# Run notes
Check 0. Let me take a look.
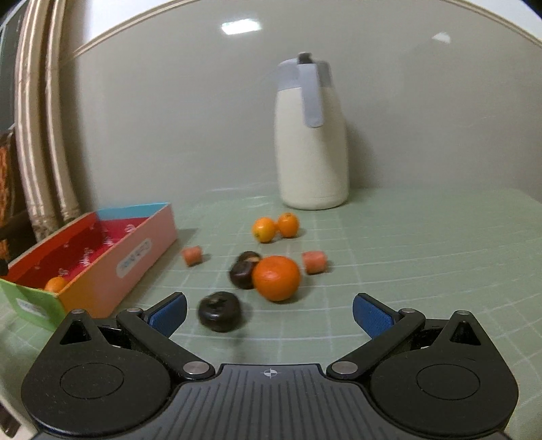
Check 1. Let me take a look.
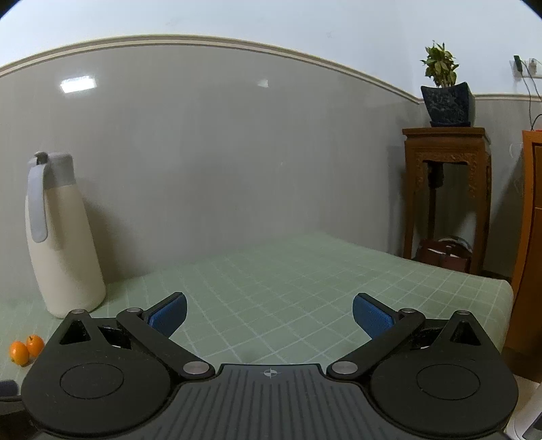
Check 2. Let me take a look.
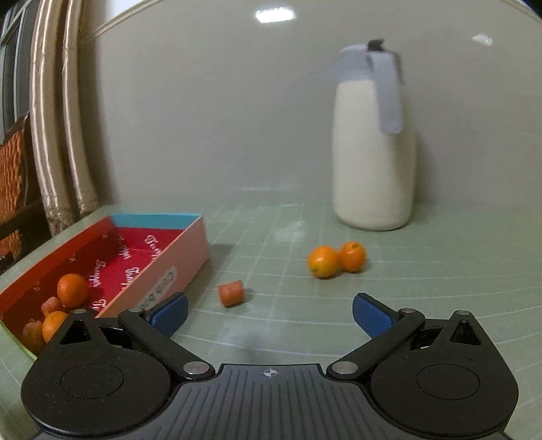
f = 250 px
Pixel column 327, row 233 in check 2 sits fourteen inches from the camera.
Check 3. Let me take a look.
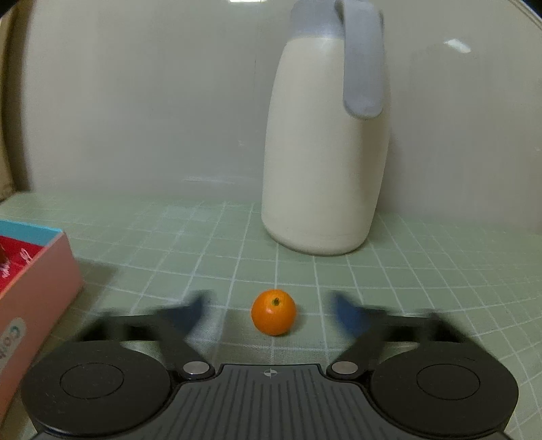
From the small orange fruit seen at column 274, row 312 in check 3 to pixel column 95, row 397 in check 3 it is five inches.
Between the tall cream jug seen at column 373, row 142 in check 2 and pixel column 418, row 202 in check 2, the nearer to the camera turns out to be the tall cream jug seen at column 373, row 142 in check 2.
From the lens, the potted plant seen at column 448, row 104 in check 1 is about twenty-five inches away.
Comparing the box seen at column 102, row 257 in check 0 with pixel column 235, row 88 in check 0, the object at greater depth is pixel column 235, row 88 in check 0.
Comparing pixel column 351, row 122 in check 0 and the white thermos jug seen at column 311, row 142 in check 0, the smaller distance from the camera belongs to the white thermos jug seen at column 311, row 142 in check 0.
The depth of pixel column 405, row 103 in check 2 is ten inches.
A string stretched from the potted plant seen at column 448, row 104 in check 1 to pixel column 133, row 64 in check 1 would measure thirty-eight inches.
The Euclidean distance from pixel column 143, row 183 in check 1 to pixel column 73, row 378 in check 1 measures twenty inches.
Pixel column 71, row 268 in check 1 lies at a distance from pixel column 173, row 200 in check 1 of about eleven inches.
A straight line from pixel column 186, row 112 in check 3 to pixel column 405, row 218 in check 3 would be fifteen inches long.
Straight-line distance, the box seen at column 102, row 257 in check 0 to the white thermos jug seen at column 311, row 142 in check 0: thirteen inches.
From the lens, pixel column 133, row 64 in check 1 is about sixteen inches away.
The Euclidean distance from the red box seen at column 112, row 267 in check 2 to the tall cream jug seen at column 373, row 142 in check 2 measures fifteen inches.
